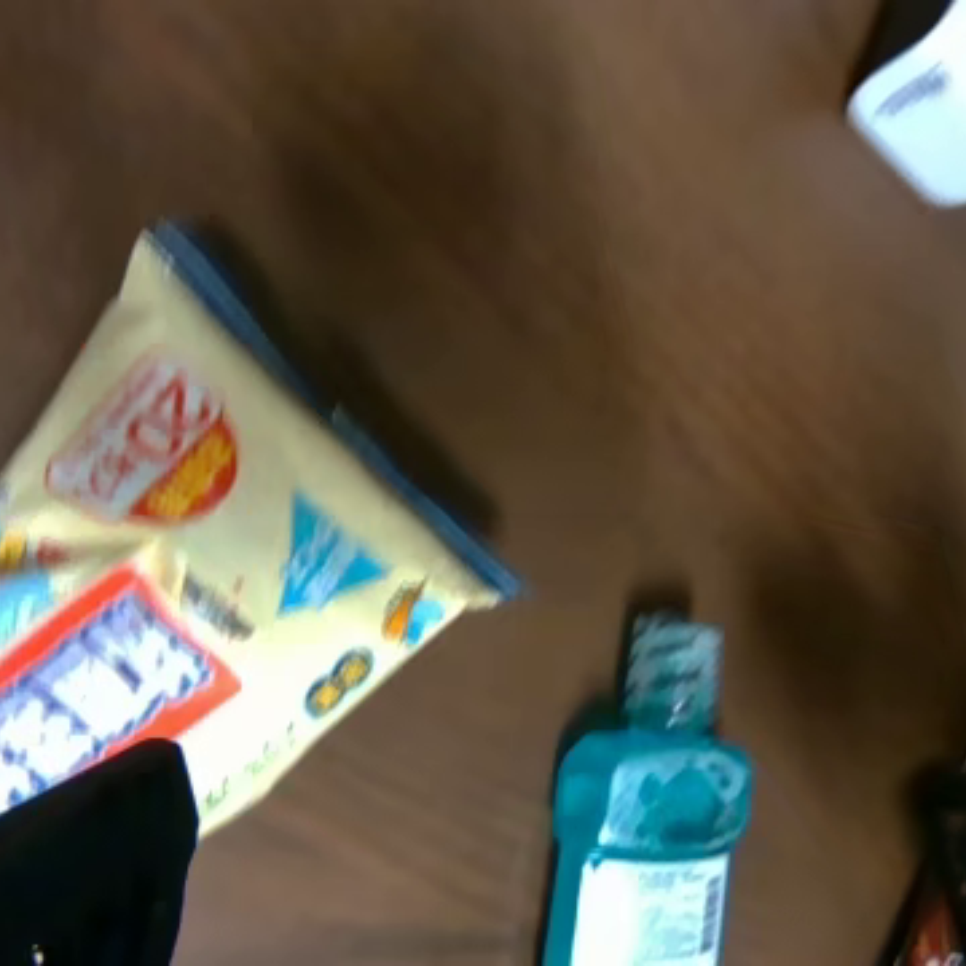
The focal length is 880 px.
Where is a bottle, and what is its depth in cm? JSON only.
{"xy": [653, 790], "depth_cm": 29.4}
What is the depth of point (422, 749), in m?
0.28
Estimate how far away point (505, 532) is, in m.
0.30
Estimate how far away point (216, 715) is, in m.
0.21
